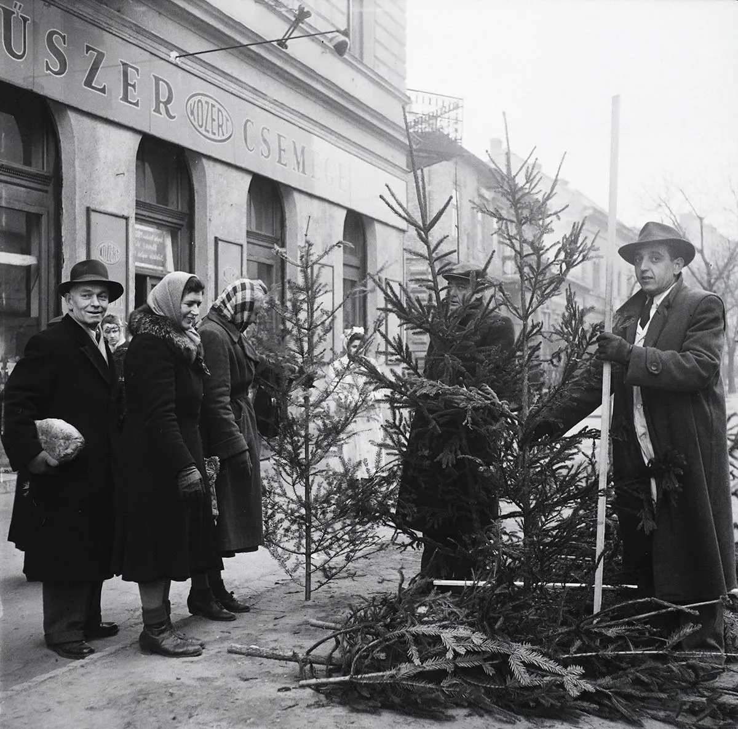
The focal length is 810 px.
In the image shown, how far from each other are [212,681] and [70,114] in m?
7.10

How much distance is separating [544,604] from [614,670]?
415 mm

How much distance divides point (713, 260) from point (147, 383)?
21118 mm

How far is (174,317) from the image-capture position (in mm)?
4141

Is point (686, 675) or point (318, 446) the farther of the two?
point (318, 446)

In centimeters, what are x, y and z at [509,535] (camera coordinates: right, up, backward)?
(72, -87, -416)

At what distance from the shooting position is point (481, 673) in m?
3.49

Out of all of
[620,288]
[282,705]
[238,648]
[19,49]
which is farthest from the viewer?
[620,288]

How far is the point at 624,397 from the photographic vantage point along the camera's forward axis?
167 inches

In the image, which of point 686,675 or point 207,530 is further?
point 207,530

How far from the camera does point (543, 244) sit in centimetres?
408

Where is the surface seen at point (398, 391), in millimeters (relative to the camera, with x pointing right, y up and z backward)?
(145, -135, -4051)

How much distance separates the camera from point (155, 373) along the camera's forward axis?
3.98m

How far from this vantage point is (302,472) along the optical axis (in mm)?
5180

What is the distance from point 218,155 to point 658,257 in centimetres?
834

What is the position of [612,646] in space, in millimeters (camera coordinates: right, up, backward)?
(1045, -1207, -3488)

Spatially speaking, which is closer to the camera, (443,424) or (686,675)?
(686,675)

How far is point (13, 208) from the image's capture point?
8.45 meters

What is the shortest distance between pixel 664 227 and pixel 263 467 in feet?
24.4

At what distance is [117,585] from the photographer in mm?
5578

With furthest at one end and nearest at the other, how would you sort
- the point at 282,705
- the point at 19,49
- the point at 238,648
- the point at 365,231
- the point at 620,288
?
the point at 620,288, the point at 365,231, the point at 19,49, the point at 238,648, the point at 282,705

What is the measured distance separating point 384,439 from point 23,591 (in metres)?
2.67

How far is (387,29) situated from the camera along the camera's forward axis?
643 inches
